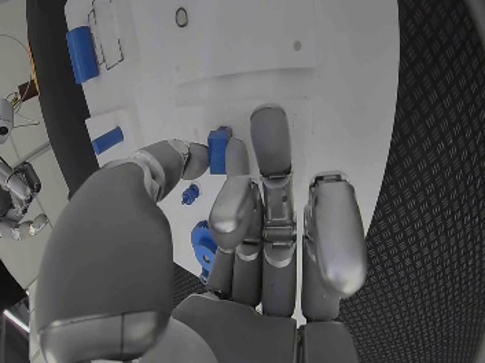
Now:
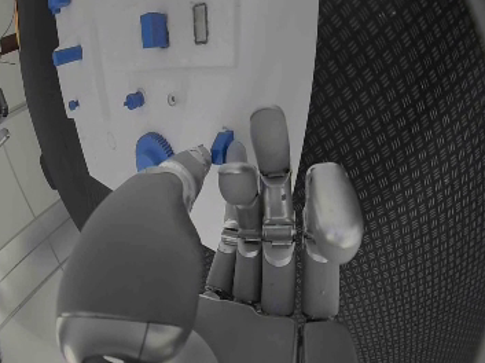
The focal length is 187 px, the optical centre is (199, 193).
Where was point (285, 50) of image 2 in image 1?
[350, 179]
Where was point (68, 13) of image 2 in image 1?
[97, 85]
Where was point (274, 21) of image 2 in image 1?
[343, 152]
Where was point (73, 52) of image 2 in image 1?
[112, 136]
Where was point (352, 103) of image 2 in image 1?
[401, 216]
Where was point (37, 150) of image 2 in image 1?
[64, 187]
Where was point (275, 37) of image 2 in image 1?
[343, 168]
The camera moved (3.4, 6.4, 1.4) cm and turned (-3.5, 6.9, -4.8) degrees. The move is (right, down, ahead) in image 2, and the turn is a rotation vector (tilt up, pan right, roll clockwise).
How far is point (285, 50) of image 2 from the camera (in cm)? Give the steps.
Same point in image 1: (350, 179)
Lens distortion: too large to triangulate
Depth by eye ~ 9.5 cm
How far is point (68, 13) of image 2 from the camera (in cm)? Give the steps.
Same point in image 1: (97, 85)
Lens distortion: too large to triangulate
Depth by eye ~ 19.1 cm
